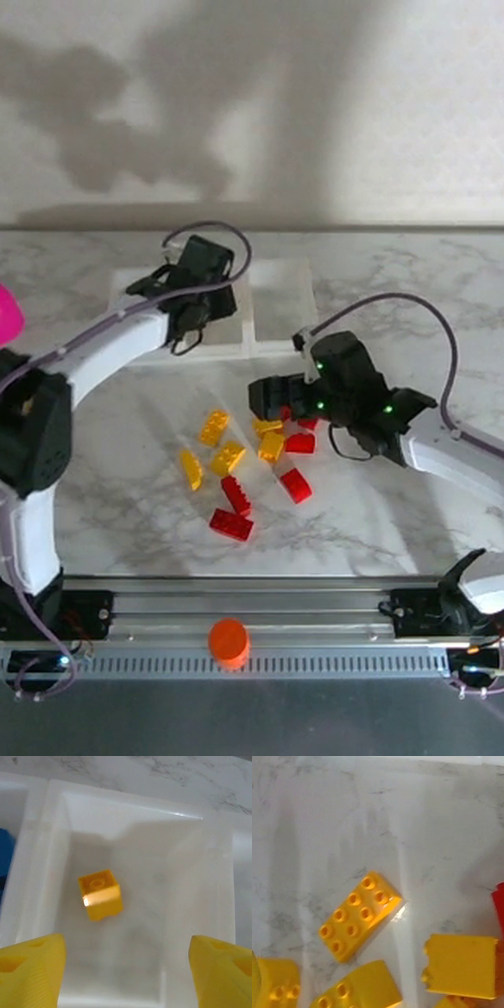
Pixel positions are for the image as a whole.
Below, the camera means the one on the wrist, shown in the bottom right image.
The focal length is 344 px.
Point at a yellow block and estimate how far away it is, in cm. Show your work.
Position in the image: (462, 966)
Endpoints: (462, 996), (465, 935)
Size in pixels = sqrt((465 - 462)^2 + (996 - 935)^2) = 61 px
Actual size: about 3.2 cm
Depth = focal length * actual size / size in pixels = 344 * 3.2 / 61 = 18.0 cm
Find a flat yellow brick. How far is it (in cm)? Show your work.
Position in the image: (357, 916)
Endpoints: (327, 947), (390, 884)
Size in pixels = sqrt((390 - 327)^2 + (947 - 884)^2) = 89 px
Actual size: about 6.5 cm
Depth = focal length * actual size / size in pixels = 344 * 6.5 / 89 = 25.1 cm
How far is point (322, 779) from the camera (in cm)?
32.7
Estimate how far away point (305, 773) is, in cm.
33.9
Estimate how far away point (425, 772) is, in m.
0.283
